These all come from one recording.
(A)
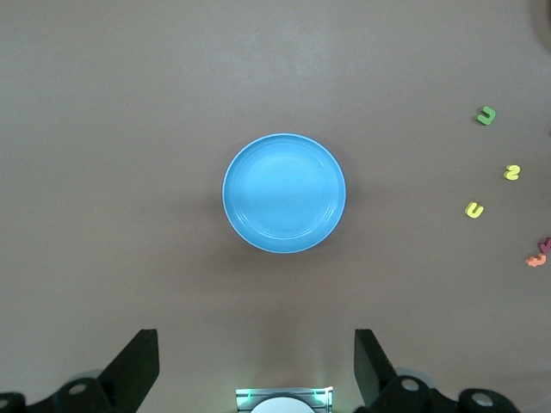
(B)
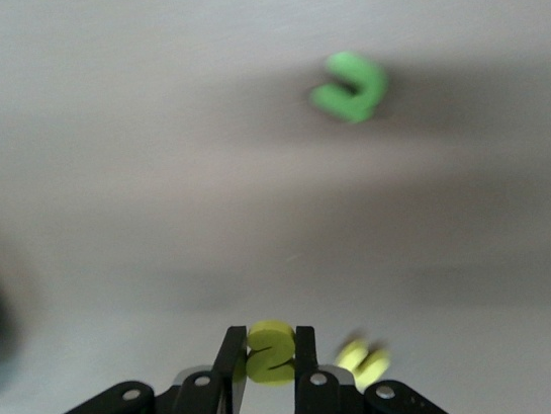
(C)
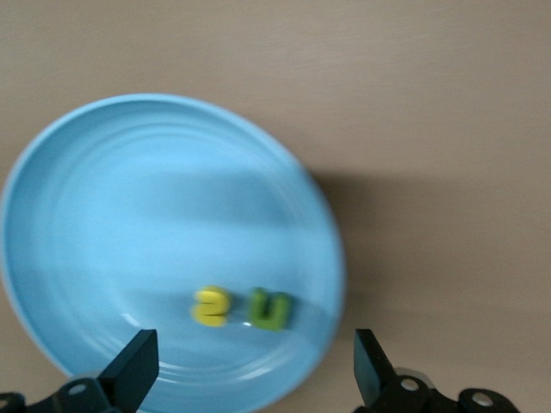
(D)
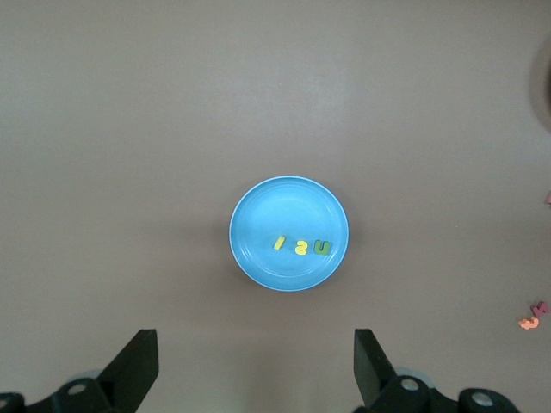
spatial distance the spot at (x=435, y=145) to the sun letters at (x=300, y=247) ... 281 mm
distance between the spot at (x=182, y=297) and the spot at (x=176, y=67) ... 393 mm
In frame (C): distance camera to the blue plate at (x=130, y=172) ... 190 mm
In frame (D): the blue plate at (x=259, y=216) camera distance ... 567 mm
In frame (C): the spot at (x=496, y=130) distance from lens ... 172 mm
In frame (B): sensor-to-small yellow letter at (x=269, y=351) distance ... 150 mm
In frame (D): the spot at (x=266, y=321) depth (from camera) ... 605 mm
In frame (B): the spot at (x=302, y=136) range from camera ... 179 mm
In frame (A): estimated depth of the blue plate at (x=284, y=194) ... 552 mm
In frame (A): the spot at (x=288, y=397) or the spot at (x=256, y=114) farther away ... the spot at (x=288, y=397)
